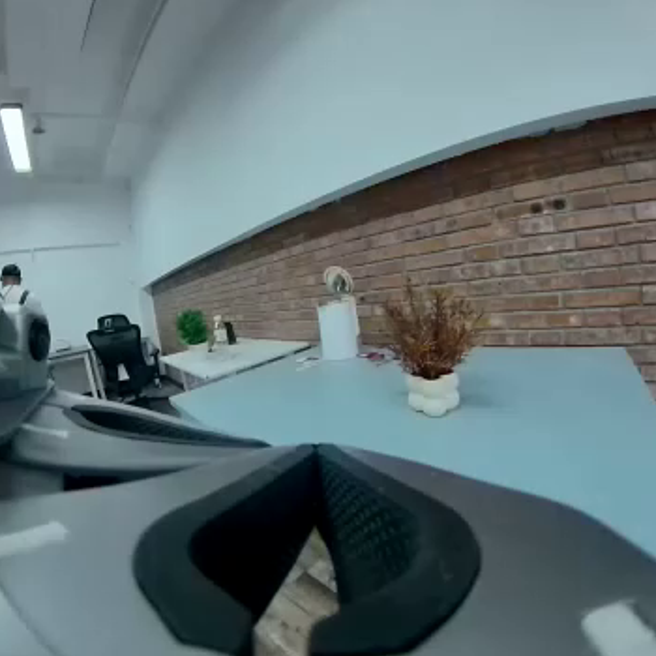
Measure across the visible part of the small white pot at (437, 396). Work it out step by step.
Physical size ≈ 9.7 cm
Edges: (409, 395), (458, 395)
Size in pixels = 458 - 409 = 49 px
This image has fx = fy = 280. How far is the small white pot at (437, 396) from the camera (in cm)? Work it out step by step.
Depth = focal length × physical size / size in pixels = 280 × 9.7 / 49 = 55.4 cm
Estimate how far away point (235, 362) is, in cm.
127.4
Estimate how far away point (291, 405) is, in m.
0.694
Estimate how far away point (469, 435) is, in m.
0.426
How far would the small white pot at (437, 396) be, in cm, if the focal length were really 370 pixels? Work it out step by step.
Depth = focal length × physical size / size in pixels = 370 × 9.7 / 49 = 73.2 cm
